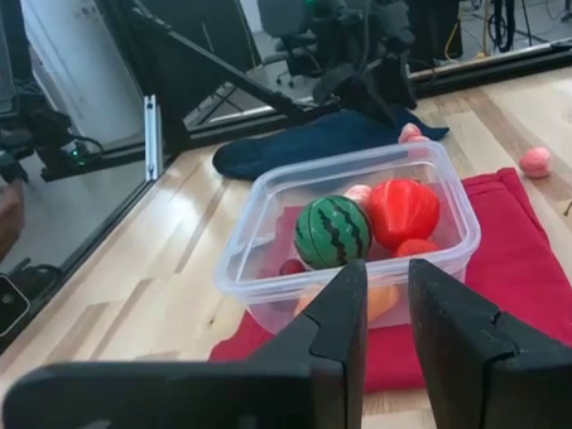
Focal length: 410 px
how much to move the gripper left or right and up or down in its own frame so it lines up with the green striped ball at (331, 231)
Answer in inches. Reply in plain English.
To center the green striped ball at (331, 231) on the tool axis, the gripper moves 0.9 in to the left and 2.8 in down.
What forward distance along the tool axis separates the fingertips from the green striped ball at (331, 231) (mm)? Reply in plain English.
Along where the gripper points, the separation between its tips and the green striped ball at (331, 231) is 182 mm.
